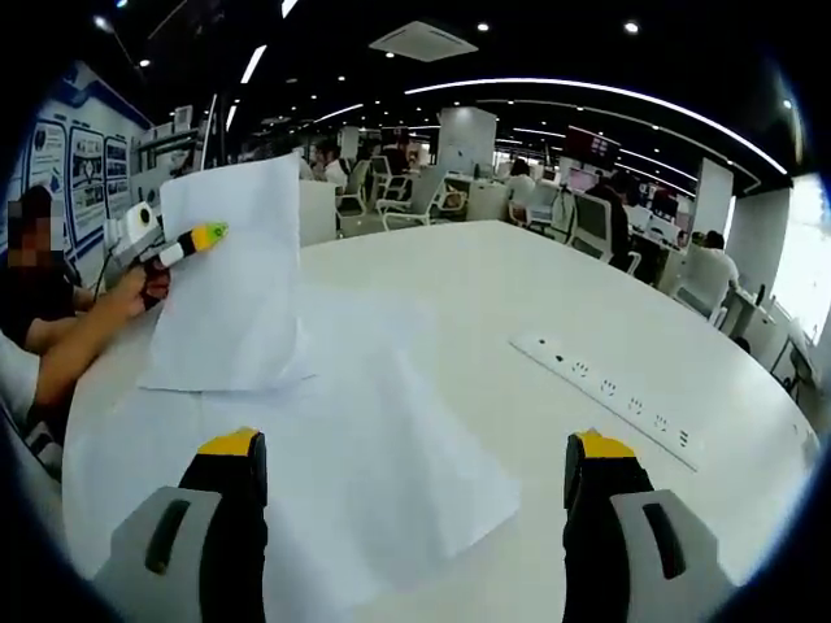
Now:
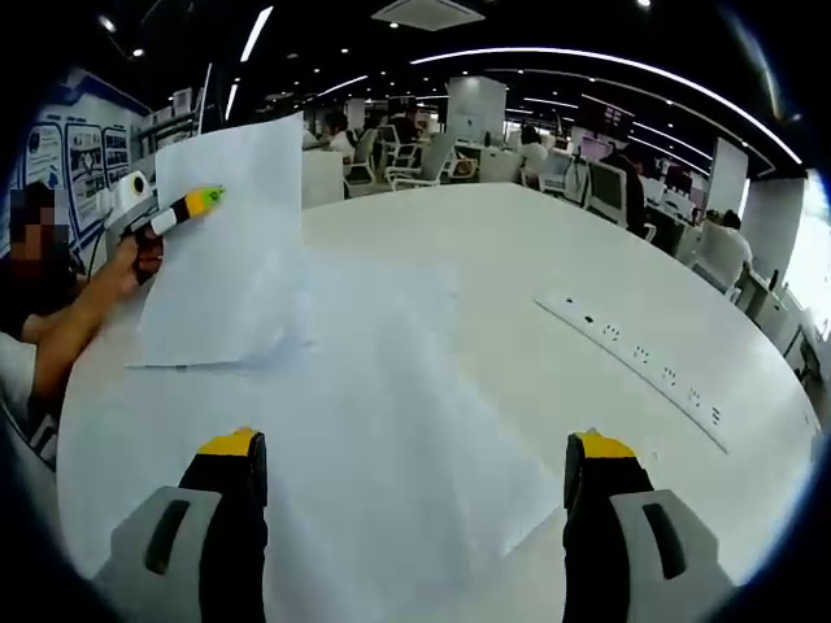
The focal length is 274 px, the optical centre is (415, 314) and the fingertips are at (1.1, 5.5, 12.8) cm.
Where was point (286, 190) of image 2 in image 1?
[285, 229]
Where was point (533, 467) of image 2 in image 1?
[495, 480]
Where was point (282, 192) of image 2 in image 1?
[281, 231]
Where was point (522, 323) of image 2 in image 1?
[497, 363]
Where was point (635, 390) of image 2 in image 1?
[599, 419]
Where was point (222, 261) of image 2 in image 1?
[226, 295]
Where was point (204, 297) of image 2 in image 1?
[208, 327]
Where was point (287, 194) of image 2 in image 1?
[286, 233]
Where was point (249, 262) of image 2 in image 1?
[251, 297]
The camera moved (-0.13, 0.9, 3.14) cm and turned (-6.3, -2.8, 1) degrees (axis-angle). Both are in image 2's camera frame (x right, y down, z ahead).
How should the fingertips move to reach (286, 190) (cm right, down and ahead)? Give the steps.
In image 1: (285, 229)
Lens distortion: too large to triangulate
Estimated depth ≈ 23.7 cm
Right of the camera ≈ -13.3 cm
Down from the camera ≈ -12.8 cm
From the fingertips = (right, down, depth) − fingertips = (-13.3, -12.8, 23.7) − (1.1, 5.5, 12.8) = (-14.4, -18.3, 10.9) cm
If I closed now, would that point be between the fingertips? no
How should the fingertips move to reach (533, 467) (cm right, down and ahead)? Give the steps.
In image 1: (495, 480)
Lens distortion: too large to triangulate
Estimated depth ≈ 13.4 cm
Right of the camera ≈ 7.0 cm
Down from the camera ≈ 9.1 cm
From the fingertips = (right, down, depth) − fingertips = (7.0, 9.1, 13.4) − (1.1, 5.5, 12.8) = (5.9, 3.6, 0.6) cm
If I closed now, would that point be between the fingertips? no
